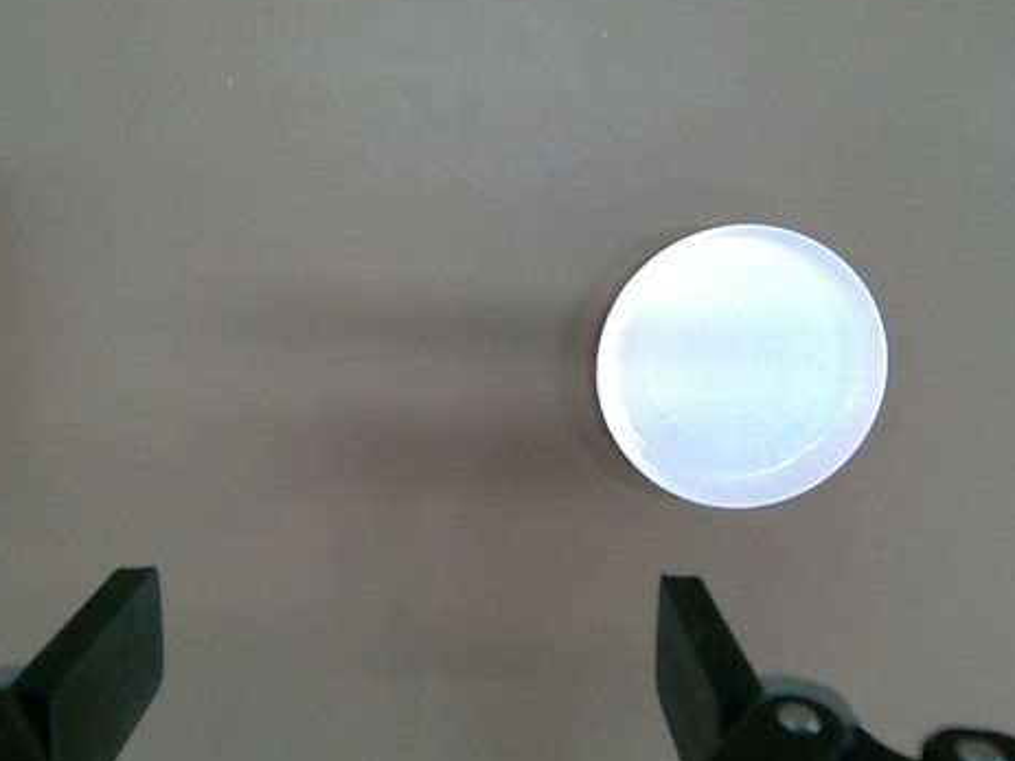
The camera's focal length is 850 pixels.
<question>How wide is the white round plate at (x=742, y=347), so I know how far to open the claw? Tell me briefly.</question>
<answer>I'd estimate 184 mm.</answer>
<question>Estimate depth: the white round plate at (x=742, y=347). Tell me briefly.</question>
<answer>The depth is 551 mm.</answer>
